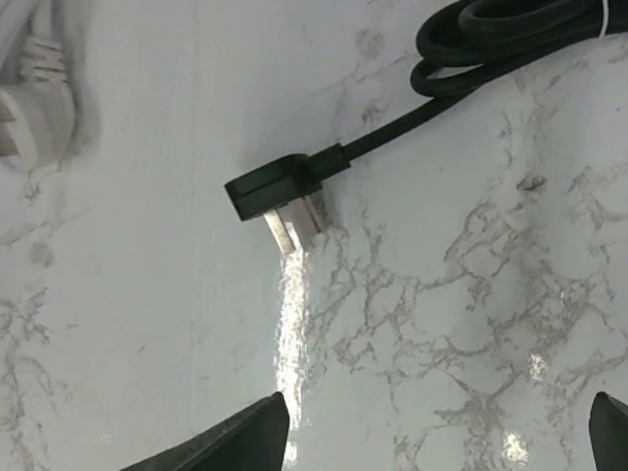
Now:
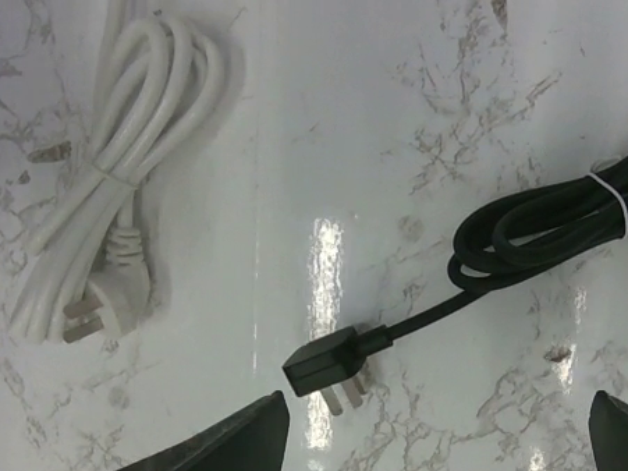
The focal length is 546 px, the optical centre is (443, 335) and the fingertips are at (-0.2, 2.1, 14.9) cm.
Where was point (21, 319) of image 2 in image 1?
out of view
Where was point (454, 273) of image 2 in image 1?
[419, 82]
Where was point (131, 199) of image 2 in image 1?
[49, 4]
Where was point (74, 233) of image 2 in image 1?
out of view
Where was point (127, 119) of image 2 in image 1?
out of view
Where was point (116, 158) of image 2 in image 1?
out of view
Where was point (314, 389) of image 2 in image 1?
[260, 210]
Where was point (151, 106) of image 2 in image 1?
out of view
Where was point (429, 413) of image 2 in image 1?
[392, 257]
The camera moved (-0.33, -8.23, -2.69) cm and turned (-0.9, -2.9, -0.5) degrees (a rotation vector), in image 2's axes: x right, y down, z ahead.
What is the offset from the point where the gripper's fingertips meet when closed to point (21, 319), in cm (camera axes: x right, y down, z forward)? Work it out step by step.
Same point in image 1: out of view, so can't triangulate
Estimated depth ≈ 25.8 cm
Right of the camera ≈ -20.2 cm
Down from the camera ≈ -0.8 cm
From the fingertips = (right, down, depth) − fingertips = (-20.2, -0.8, 25.8) − (-0.2, 2.1, 14.9) = (-20.0, -2.9, 10.9) cm
Between the fingers? no
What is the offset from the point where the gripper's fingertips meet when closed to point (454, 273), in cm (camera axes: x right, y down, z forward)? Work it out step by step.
Same point in image 1: (419, 82)
Lens distortion: small
Corrected for the turn = (419, 82) rotated by (0.9, 2.9, 0.5) degrees = (449, 72)
Parallax in y = 72 − 273 = -201 px
Pixels from centre = 72 − 335 = -263 px
Depth = (focal length × move down − pixels from centre × move ahead) / parallax = (546 × (-8.23) − (-263) × (-2.69)) / (-201) = (-4493.58 − 707.47) / (-201) = -5201.05 / (-201) = 25.9 cm
Right of the camera = (x − centre x) × depth / focal length = (454 − 443) × 25.9 / 546 = 0.5 cm
Down from the camera = (y − centre y) × depth / focal length = (273 − 335) × 25.9 / 546 = -2.9 cm
From the fingertips = (right, down, depth) − fingertips = (0.5, -2.9, 25.9) − (-0.2, 2.1, 14.9) = (0.7, -5.0, 11.0) cm
Between the fingers? no
